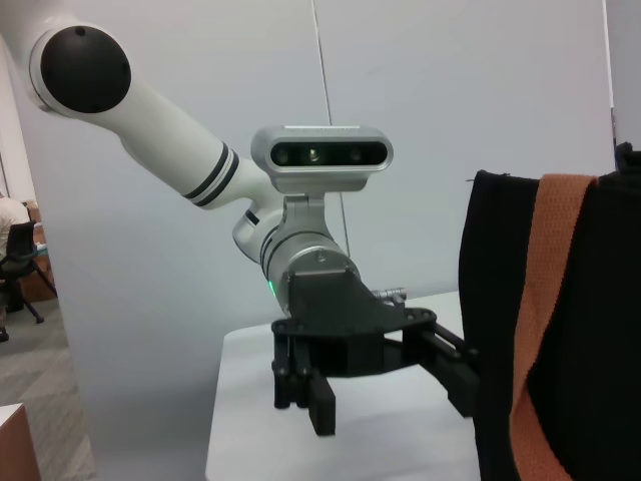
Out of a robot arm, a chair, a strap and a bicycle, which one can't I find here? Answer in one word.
Bicycle

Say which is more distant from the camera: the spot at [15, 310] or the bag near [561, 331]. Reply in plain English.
That would be the spot at [15, 310].

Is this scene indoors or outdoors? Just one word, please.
Indoors

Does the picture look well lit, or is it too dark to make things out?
Well lit

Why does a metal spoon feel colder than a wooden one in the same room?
Metal conducts heat away faster

